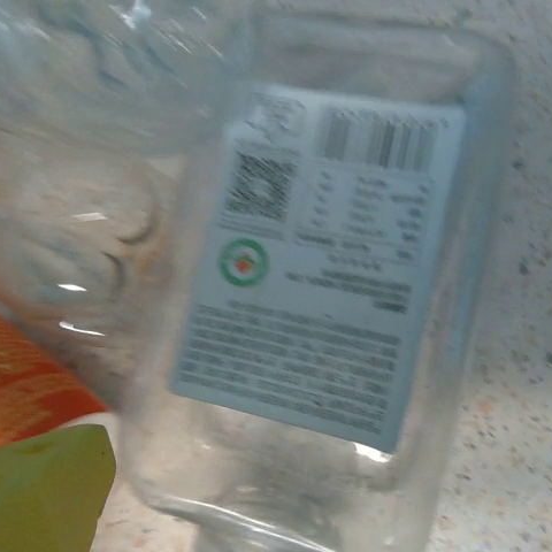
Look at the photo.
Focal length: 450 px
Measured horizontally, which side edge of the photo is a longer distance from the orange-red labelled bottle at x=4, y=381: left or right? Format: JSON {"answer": "right"}
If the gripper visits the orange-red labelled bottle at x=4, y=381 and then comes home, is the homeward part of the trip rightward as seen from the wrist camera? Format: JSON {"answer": "yes"}
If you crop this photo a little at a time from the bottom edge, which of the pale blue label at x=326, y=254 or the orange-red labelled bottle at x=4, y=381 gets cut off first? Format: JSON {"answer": "the orange-red labelled bottle"}
